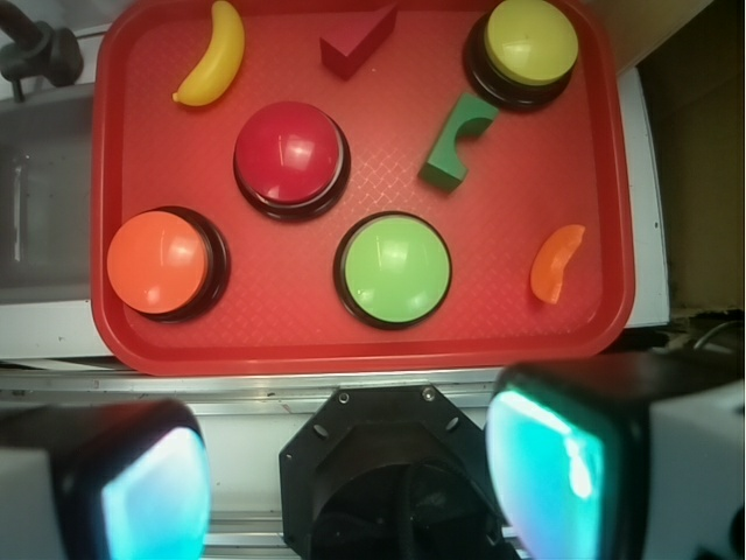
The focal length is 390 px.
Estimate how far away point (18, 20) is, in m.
0.240
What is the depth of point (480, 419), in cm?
28.0
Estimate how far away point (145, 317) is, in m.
0.273
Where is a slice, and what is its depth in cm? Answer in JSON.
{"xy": [557, 264], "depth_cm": 27.5}
